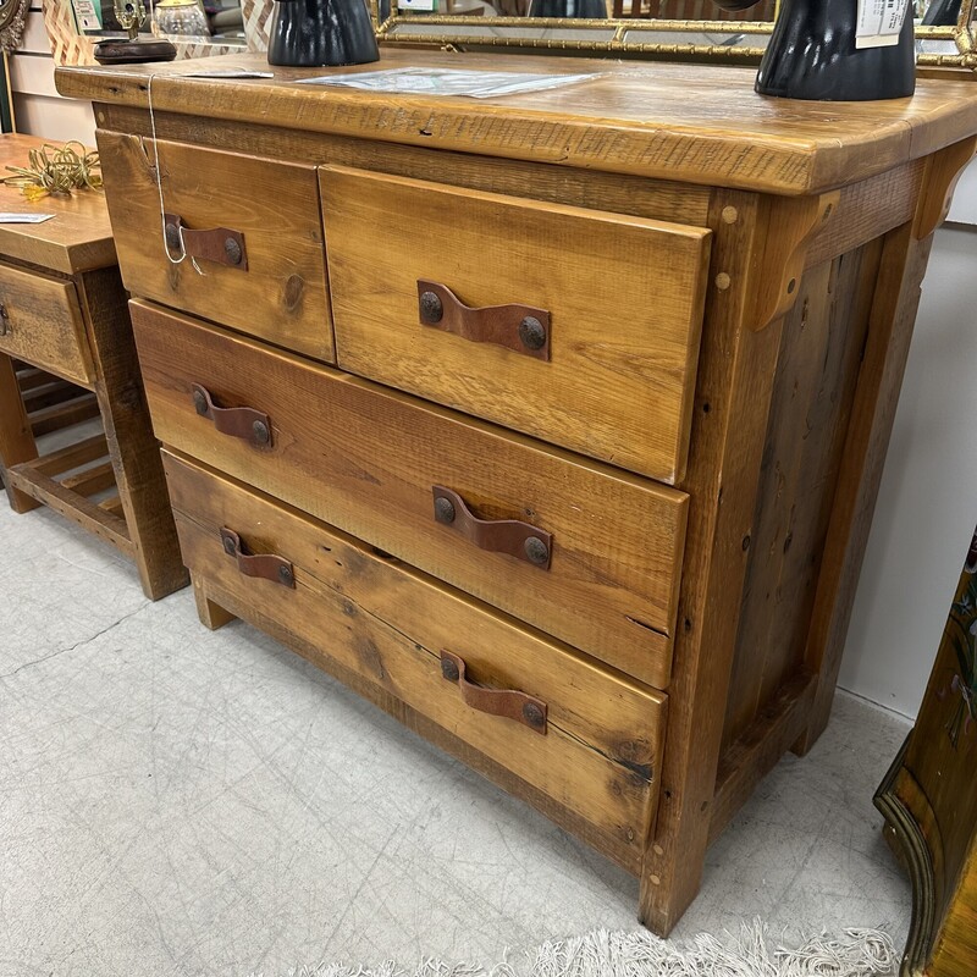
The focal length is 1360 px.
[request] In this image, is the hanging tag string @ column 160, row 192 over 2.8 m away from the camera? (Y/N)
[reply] N.
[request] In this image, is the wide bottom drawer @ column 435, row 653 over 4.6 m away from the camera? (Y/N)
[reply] N.
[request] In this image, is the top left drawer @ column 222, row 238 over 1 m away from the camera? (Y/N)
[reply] Y.
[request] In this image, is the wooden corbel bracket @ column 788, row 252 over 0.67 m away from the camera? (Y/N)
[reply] Y.
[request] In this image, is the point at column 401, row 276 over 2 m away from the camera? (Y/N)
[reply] N.
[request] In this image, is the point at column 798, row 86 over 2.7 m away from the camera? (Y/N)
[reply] N.
